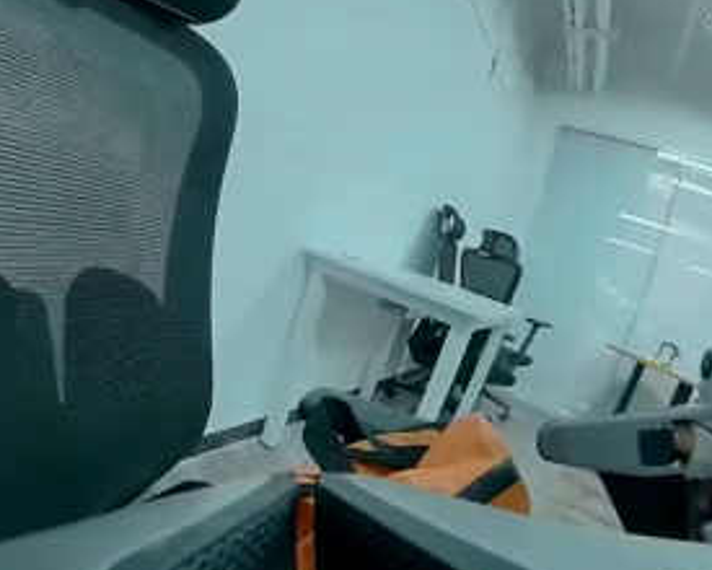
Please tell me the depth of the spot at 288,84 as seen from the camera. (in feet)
Roughly 3.3 feet.

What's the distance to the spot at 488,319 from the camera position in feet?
Roughly 3.9 feet.

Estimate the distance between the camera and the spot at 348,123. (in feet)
Roughly 4.2 feet.

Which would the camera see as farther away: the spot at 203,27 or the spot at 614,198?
The spot at 614,198.

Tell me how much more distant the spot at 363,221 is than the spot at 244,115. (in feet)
Roughly 2.1 feet.

